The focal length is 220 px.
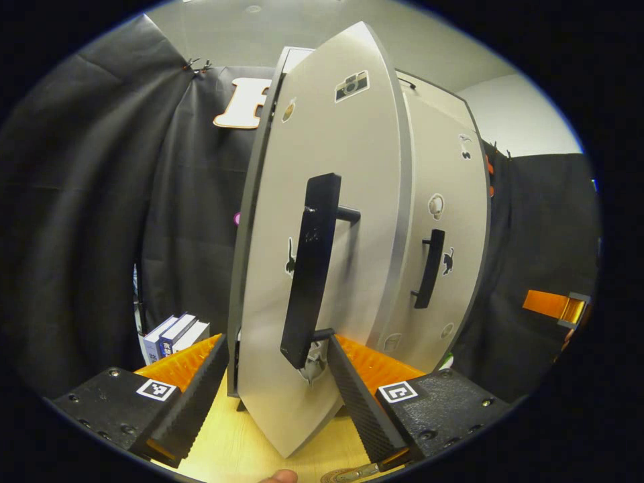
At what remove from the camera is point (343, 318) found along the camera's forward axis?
0.477ft

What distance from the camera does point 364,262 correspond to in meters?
0.138

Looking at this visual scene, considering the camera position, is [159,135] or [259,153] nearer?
[259,153]

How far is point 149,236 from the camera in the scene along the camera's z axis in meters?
0.528

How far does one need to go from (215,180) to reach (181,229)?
222 millimetres

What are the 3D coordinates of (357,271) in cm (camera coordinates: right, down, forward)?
(2.4, 2.2, 14.2)

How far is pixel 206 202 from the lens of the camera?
0.613m

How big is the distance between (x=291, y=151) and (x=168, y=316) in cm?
75.1

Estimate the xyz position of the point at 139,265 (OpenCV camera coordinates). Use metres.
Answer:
(-0.593, 0.092, 0.512)

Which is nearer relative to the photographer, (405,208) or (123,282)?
(405,208)

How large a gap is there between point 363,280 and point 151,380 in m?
0.136

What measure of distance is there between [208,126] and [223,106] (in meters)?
0.108

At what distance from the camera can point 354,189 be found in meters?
0.151

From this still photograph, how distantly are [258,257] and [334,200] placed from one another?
0.197 m

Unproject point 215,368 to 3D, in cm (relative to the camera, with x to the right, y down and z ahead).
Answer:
(-5.8, 8.5, 9.3)

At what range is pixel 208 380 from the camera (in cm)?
8.0

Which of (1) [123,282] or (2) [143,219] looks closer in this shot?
(1) [123,282]

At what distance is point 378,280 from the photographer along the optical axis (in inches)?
4.98

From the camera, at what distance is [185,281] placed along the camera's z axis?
618 millimetres

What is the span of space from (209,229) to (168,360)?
0.628 meters

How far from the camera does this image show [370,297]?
0.130 m

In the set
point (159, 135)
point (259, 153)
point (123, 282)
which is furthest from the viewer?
point (159, 135)

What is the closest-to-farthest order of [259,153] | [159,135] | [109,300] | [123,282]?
1. [259,153]
2. [109,300]
3. [123,282]
4. [159,135]
